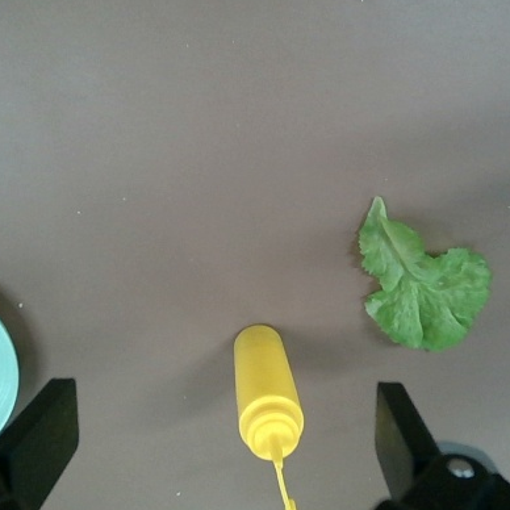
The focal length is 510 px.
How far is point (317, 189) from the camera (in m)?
0.477
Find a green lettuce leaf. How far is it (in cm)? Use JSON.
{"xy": [429, 299], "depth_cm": 49.8}
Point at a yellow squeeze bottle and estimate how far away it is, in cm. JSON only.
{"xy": [271, 422], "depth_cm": 35.9}
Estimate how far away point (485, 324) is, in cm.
52.1
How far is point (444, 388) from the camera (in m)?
0.531
